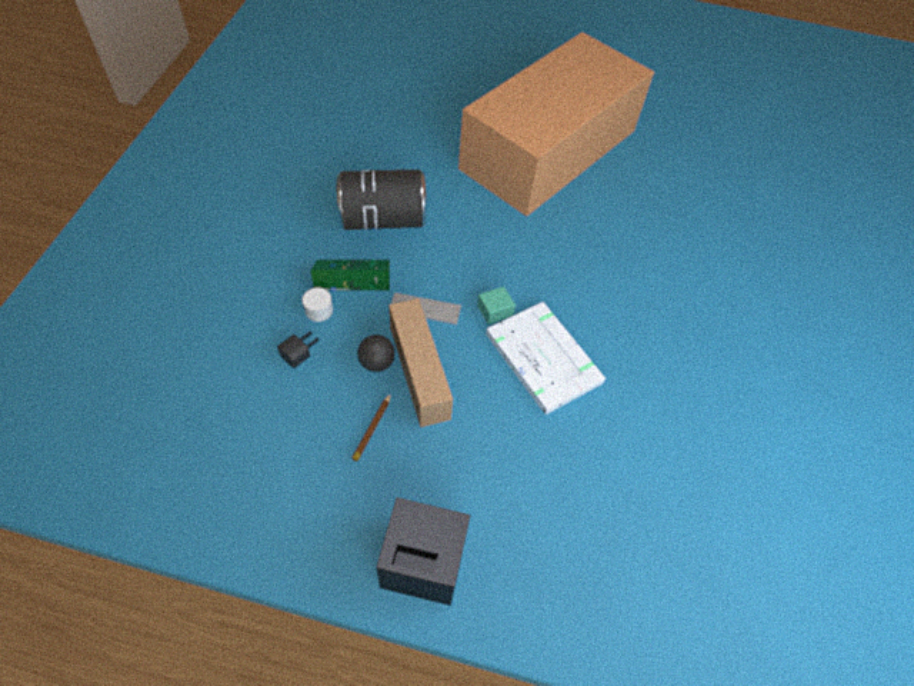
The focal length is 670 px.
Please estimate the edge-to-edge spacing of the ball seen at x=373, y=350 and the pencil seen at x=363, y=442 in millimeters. 27
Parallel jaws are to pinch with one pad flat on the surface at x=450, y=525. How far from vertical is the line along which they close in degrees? 0
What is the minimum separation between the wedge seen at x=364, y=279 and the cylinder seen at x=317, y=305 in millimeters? 13
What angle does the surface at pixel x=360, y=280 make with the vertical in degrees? 0
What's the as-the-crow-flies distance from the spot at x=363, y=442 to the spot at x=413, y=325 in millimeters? 140
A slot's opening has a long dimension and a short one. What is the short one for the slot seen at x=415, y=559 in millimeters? 18
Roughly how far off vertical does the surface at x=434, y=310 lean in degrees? 89
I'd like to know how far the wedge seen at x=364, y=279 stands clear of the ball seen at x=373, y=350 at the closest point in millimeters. 84
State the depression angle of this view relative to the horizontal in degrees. 57
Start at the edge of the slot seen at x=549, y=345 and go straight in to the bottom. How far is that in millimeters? 4
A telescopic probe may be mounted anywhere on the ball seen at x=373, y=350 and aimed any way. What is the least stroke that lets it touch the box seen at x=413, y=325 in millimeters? 5
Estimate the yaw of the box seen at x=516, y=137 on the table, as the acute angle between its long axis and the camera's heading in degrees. 38
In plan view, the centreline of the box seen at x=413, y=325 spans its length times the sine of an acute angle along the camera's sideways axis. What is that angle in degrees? 22
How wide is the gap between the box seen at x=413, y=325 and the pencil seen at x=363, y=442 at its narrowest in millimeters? 22
